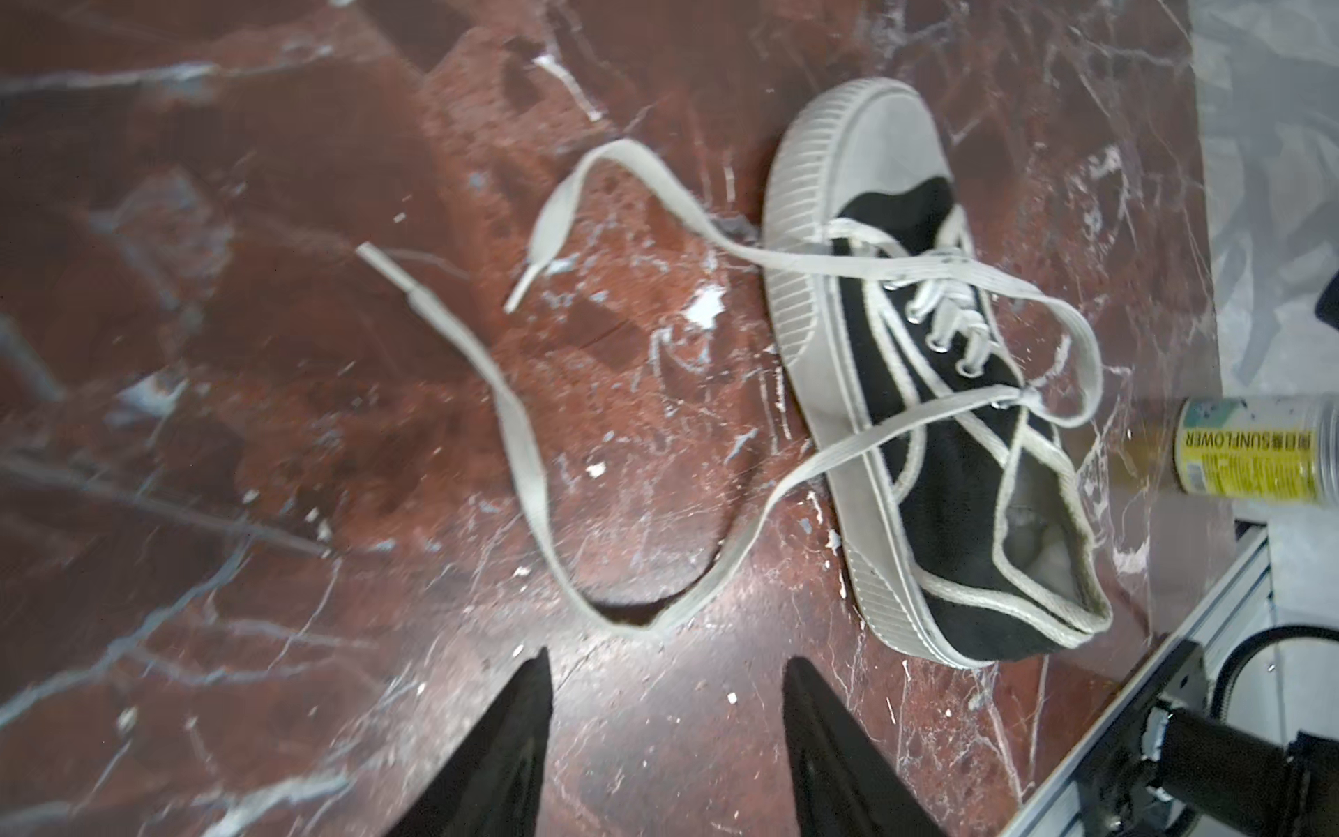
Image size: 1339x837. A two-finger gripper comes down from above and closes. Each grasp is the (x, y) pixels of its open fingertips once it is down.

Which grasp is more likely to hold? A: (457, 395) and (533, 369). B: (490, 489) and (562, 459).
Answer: B

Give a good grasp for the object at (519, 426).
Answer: [[478, 483], [568, 451]]

